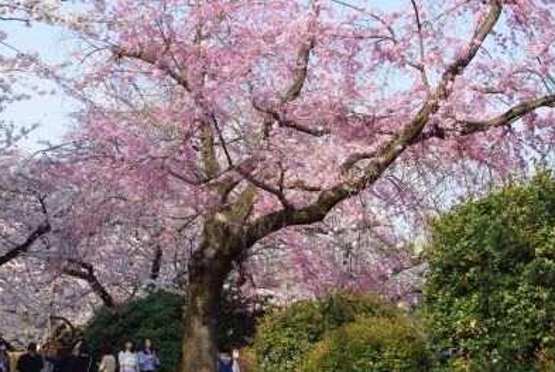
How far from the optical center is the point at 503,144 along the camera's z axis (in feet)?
42.1

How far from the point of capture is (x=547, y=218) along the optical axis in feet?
24.3

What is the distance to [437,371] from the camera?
25.9 feet

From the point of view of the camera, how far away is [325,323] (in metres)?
9.42

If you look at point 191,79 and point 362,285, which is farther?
point 362,285

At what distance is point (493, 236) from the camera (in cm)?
753

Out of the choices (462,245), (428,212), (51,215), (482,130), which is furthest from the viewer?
(51,215)

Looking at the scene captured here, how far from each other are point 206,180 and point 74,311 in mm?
22098

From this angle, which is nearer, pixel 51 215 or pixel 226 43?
pixel 226 43

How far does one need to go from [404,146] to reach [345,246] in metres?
6.22

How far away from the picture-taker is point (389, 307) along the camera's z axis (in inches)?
382

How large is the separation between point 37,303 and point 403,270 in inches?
539

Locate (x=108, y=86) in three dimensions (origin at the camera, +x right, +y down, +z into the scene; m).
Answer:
(-2.36, -1.38, 13.34)

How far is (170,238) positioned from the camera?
19537 millimetres

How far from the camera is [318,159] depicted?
1230cm

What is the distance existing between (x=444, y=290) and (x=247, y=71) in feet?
16.7

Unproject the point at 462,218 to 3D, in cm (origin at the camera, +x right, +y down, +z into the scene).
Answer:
(153, 27, 803)

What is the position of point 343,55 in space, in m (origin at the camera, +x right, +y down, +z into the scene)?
(0.85, -1.66, 12.35)

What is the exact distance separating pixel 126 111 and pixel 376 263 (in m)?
6.84

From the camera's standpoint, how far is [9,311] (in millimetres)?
35199

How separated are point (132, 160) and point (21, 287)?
51.8ft

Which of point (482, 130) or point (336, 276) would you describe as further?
point (336, 276)

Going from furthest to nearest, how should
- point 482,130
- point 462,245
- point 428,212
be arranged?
point 428,212 → point 482,130 → point 462,245
